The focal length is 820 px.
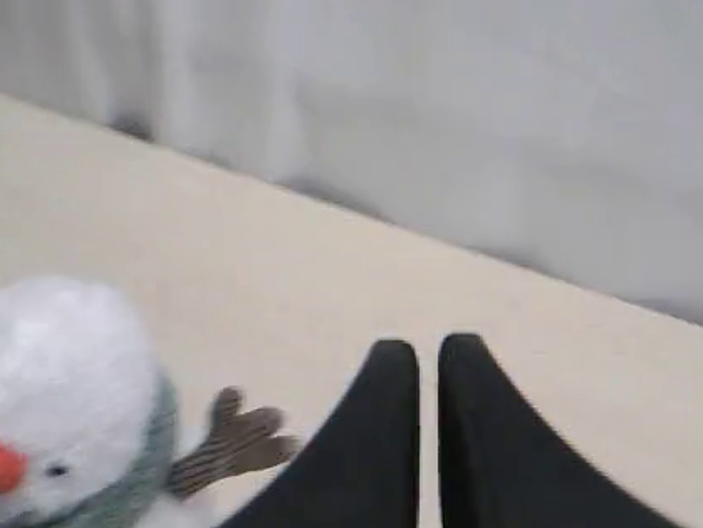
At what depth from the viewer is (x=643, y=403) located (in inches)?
24.64

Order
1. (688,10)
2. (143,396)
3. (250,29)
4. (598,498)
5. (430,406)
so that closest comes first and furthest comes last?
(598,498) → (143,396) → (688,10) → (430,406) → (250,29)

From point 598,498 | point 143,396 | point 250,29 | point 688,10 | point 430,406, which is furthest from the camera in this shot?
point 250,29

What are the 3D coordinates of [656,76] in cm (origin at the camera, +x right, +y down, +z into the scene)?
(21.8, -13.4, 57.5)

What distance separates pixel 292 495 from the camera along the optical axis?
0.252ft

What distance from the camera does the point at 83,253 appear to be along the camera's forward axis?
711mm

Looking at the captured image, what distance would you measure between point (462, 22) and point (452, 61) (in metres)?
0.032

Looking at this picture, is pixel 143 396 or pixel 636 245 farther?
pixel 636 245

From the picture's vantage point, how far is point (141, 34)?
0.737 m

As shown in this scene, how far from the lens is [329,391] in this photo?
2.015 feet

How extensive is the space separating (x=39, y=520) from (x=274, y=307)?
0.331 metres

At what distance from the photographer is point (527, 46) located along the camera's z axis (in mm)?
600

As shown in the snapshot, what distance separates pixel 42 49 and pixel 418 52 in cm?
38.2

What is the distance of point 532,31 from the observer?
59.2 centimetres

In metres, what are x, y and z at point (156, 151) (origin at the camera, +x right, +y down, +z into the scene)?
(-0.195, -0.113, 0.836)

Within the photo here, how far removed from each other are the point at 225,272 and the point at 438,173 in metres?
0.199

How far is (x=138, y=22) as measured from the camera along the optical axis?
28.79 inches

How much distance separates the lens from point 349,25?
65.0 cm

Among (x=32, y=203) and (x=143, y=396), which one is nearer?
(x=143, y=396)

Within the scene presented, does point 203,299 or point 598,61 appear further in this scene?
point 203,299

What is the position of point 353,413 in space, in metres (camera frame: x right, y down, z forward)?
(0.000, 0.017, 0.094)

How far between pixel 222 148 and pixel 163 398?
40.8 cm

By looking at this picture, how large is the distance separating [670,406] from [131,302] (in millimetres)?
424
